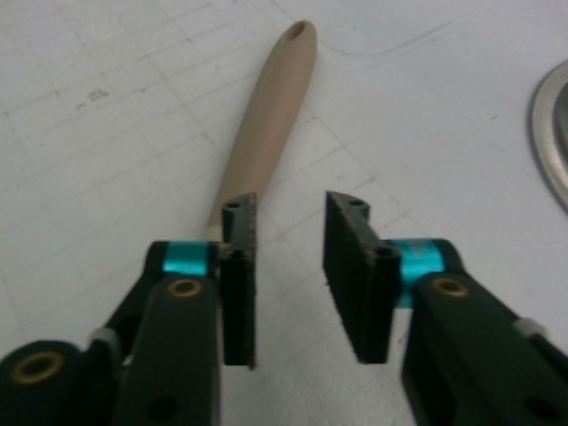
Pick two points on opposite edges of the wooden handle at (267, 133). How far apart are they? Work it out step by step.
Actual span ≈ 2.0 cm
Edge pixels: (241, 123), (284, 140)
Span in the image = √((284 - 241)² + (140 - 123)²) = 46 px
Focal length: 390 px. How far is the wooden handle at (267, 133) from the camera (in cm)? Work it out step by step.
Distance from the camera = focal length · actual span / span in the image = 390 · 2.0 / 46 = 17.0 cm
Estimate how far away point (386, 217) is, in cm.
15.4
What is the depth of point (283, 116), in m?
0.164
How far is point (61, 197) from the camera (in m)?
0.155
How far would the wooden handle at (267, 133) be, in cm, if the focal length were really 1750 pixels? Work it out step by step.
Distance from the camera = focal length · actual span / span in the image = 1750 · 2.0 / 46 = 76.1 cm
